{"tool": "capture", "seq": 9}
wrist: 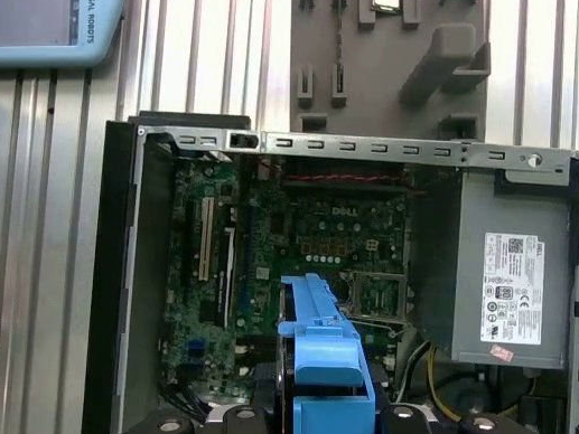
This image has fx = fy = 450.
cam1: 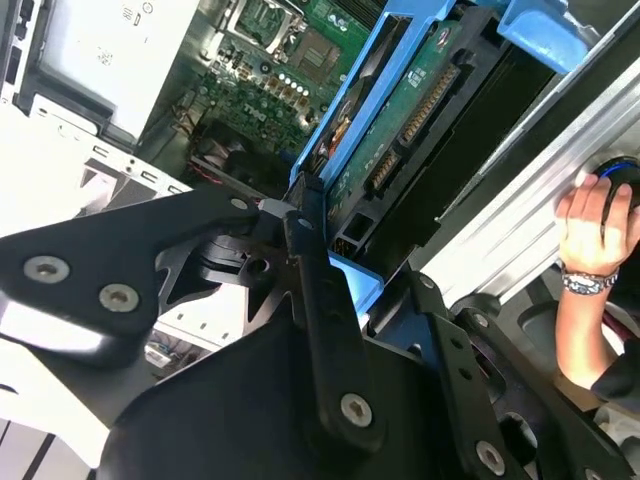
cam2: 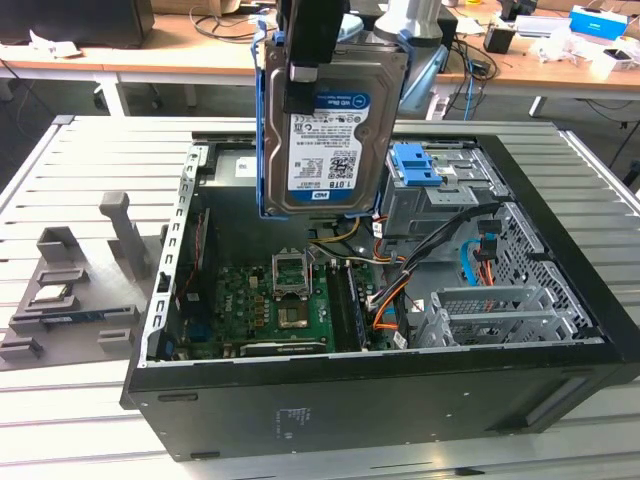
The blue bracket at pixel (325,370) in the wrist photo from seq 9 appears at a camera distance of 0.121 m.
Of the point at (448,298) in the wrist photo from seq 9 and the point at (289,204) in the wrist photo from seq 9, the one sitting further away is the point at (289,204) in the wrist photo from seq 9.
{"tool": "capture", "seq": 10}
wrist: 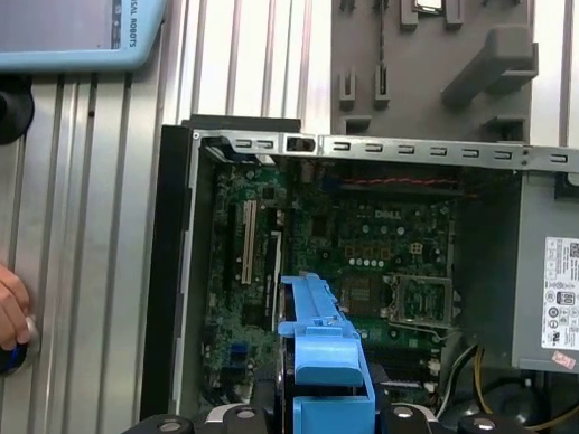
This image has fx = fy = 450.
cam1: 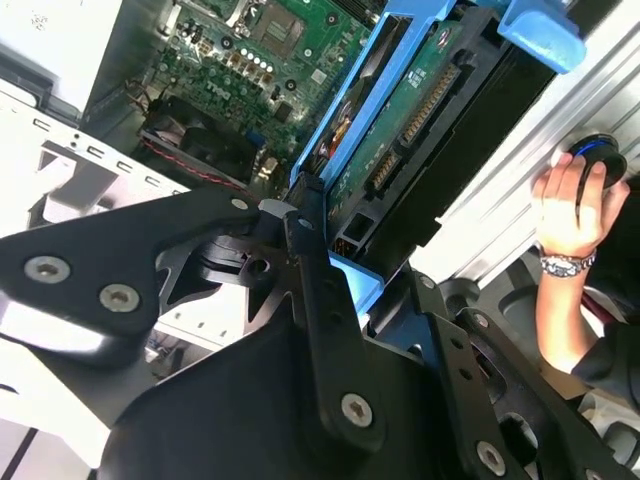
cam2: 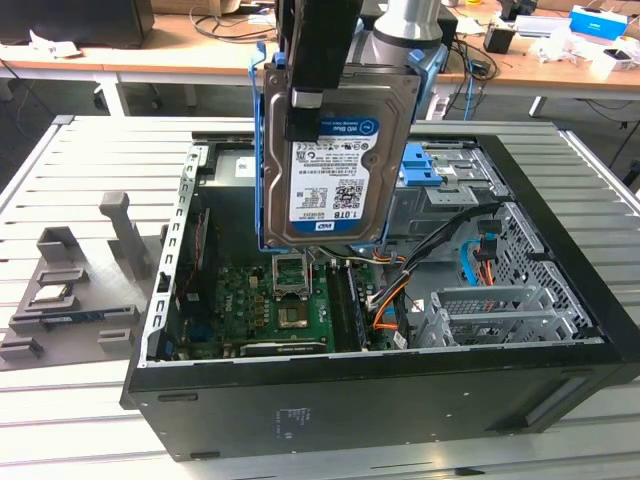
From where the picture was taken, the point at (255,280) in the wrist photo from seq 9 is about 0.464 m away.
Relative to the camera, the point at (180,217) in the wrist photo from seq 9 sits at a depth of 0.470 m.
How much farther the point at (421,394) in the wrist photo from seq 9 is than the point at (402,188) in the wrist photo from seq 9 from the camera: 0.135 m.
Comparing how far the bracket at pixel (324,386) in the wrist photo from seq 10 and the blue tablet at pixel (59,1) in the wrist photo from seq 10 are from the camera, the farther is the blue tablet.
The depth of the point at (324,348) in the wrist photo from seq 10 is 0.127 m.
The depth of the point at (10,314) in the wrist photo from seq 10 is 0.457 m.
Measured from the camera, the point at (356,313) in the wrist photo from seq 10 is 0.454 m away.
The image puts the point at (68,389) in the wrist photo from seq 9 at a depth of 0.488 m.
